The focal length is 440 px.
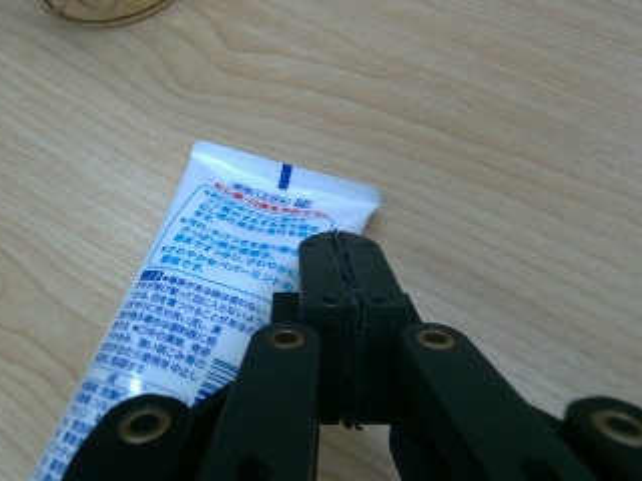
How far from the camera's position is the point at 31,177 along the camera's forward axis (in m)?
0.14

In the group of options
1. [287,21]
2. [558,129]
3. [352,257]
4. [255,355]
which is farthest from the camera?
[287,21]

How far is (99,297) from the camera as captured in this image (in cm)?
12.6

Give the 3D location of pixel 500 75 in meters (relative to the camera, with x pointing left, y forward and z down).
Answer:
(-0.064, 0.160, -0.060)

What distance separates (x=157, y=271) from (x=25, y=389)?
48 mm

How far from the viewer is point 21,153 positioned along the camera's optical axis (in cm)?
14.9

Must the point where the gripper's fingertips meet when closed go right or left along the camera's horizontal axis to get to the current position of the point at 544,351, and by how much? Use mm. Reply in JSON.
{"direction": "right", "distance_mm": 57}

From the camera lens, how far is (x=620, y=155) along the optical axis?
0.475ft

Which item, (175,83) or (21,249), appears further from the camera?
(175,83)

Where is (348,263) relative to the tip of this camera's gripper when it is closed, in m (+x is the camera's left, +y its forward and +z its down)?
(-0.003, -0.021, -0.002)

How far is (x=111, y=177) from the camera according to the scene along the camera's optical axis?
0.14 metres

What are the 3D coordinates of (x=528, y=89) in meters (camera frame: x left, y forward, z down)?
(-0.073, 0.157, -0.053)

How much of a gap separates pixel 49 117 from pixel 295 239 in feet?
0.37

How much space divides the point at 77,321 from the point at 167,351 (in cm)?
4.9

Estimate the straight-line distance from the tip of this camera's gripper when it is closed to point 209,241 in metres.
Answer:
0.03

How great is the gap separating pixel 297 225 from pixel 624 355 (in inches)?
3.65

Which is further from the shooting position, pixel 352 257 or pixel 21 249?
pixel 21 249

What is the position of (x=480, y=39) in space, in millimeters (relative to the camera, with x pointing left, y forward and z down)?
(-60, 168, -76)

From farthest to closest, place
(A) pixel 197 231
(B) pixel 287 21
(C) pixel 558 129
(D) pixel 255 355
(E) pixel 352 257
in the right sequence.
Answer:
(B) pixel 287 21
(C) pixel 558 129
(A) pixel 197 231
(E) pixel 352 257
(D) pixel 255 355

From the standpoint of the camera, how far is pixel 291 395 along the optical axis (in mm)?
57

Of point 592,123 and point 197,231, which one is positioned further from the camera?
point 592,123

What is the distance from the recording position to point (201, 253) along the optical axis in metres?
0.11

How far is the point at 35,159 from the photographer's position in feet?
0.48

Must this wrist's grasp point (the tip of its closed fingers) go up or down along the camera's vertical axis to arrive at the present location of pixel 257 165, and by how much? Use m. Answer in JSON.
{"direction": "up", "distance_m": 0.031}

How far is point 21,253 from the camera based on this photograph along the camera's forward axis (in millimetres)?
132

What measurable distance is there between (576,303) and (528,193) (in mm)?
36

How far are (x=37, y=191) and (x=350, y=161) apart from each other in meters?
0.11
